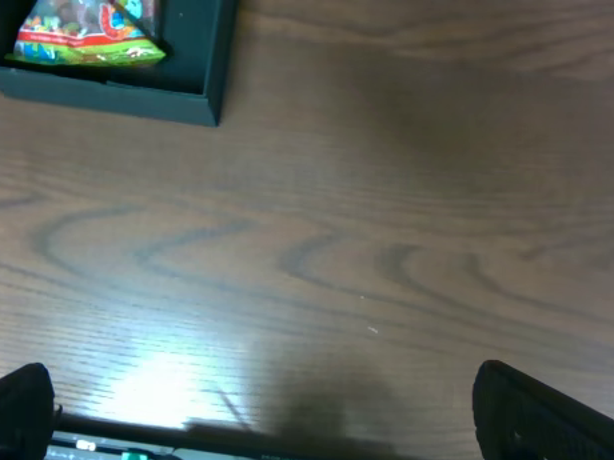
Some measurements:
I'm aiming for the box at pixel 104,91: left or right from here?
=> Left
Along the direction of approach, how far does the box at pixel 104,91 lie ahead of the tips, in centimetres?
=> Around 29.4 cm
